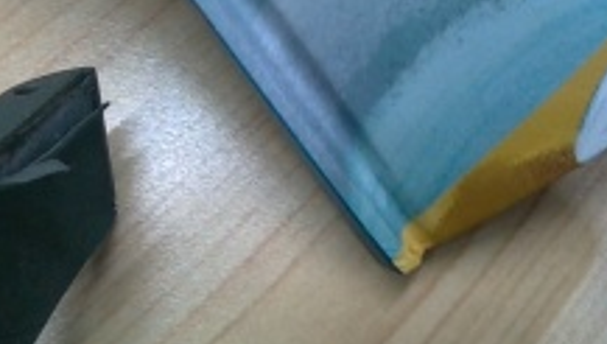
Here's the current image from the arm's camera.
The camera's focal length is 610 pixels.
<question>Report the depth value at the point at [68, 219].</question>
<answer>The depth of the point at [68, 219] is 3.1 inches.</answer>
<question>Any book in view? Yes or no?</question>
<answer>yes</answer>
